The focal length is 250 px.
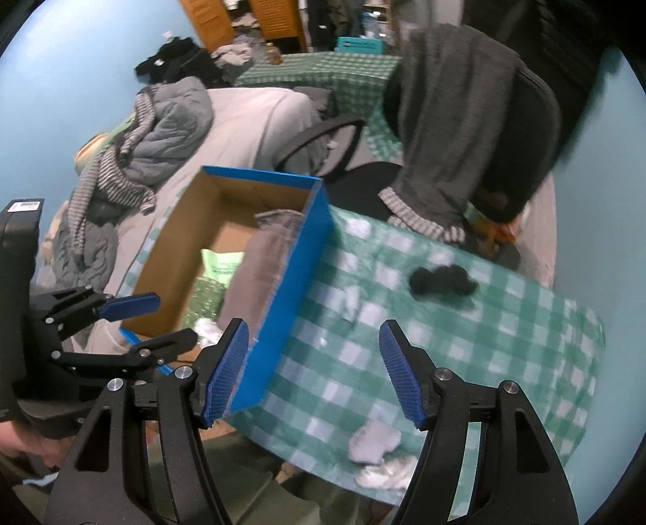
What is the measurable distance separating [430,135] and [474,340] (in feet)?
1.53

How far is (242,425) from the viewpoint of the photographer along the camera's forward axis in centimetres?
30.3

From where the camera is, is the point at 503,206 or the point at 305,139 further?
the point at 305,139

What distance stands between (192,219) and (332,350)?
0.31 meters

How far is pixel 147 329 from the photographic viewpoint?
1.116 ft

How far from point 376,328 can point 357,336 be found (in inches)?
1.12

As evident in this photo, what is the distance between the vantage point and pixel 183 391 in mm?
66

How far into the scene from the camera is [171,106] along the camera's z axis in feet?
2.64

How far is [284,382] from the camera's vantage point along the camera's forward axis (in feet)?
1.05

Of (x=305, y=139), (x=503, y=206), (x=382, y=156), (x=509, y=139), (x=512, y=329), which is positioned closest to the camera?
(x=512, y=329)

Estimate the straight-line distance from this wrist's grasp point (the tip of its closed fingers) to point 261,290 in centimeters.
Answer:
21.5

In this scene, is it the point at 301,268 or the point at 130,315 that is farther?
the point at 301,268

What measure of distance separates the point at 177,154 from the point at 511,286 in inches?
48.37

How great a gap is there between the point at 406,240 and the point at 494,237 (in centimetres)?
60.4

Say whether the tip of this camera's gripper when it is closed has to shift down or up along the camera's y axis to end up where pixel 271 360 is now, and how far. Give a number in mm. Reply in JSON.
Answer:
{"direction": "down", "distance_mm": 93}

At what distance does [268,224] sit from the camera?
35.8 cm

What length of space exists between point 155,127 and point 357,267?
108.7 centimetres

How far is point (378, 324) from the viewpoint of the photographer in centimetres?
32.4

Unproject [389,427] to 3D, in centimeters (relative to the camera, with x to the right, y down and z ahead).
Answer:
(9.3, 20.2, 24.3)

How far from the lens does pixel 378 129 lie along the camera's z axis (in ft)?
4.33

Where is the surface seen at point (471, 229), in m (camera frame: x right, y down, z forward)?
(0.423, -0.085, 0.564)

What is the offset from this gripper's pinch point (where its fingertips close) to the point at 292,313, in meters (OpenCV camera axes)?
(-0.029, 0.034, 0.204)

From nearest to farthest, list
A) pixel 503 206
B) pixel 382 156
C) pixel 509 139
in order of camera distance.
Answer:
pixel 509 139
pixel 503 206
pixel 382 156

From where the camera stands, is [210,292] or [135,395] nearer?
[135,395]

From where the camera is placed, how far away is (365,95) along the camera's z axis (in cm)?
120.5

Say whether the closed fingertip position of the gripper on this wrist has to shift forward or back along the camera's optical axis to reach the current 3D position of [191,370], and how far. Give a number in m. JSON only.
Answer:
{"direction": "back", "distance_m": 0.054}

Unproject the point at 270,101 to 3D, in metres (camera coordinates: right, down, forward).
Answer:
(-0.205, -0.773, 1.015)
